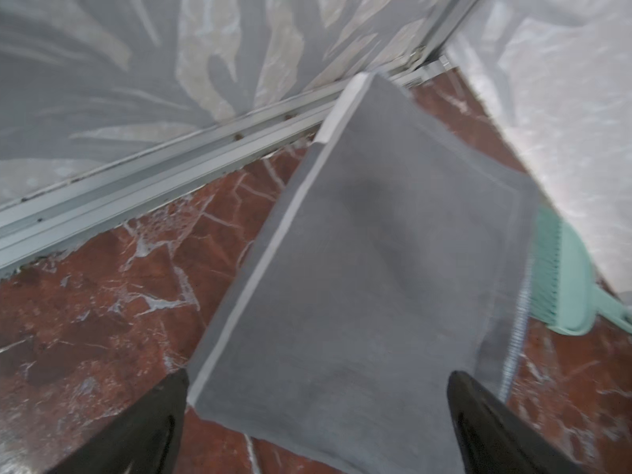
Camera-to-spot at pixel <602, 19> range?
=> 246 mm, roughly.
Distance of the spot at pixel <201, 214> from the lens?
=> 180 mm from the camera.
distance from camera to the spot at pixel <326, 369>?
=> I'd say 161 mm.
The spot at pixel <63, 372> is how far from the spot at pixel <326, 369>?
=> Straight line: 139 mm.
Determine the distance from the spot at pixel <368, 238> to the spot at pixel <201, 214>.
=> Straight line: 117 mm.
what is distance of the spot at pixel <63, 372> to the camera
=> About 137 mm.
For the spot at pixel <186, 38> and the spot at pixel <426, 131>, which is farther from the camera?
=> The spot at pixel <426, 131> is the more distant one.
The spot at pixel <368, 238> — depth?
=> I'd say 192 mm.
